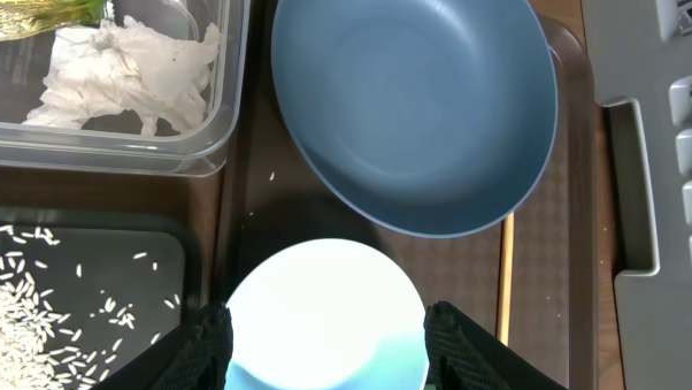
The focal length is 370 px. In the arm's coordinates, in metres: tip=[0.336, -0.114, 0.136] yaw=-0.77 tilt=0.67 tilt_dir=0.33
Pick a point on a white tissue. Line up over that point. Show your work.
White tissue: pixel (123, 68)
Spot straight below the gripper: (256, 280)
Error right in the picture ≈ -0.068 m
Error up in the picture ≈ 0.101 m
Picture right, in the arm's axes = (cos(yaw), sin(yaw)) = (cos(-0.77), sin(-0.77)) = (0.718, -0.696)
Picture up, in the arm's axes = (-sin(yaw), cos(yaw)) = (0.696, 0.718)
Move = error right · picture right + error up · picture up = -0.068 · (0.718, -0.696) + 0.101 · (0.696, 0.718) = (0.021, 0.120) m
Goal = tip + move = (0.336, -0.114) + (0.021, 0.120) = (0.357, 0.006) m
Distance to move = √(0.021² + 0.120²) = 0.122 m
Lined up already (within 0.02 m)? 0.122 ≥ 0.02, so no
